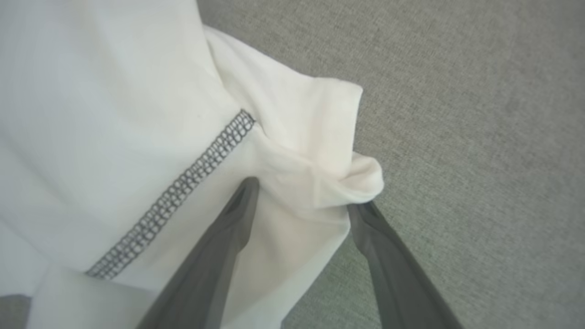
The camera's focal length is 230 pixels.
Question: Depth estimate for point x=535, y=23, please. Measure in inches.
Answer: 4.6 in

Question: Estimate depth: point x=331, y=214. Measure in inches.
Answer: 3.9 in

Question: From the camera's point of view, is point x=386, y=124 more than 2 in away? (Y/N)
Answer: Y

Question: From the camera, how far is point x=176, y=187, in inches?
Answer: 4.0 in

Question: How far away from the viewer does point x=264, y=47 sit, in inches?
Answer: 4.2 in

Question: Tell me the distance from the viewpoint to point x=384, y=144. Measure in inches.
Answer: 4.2 in

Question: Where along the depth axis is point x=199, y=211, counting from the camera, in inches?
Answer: 4.0 in

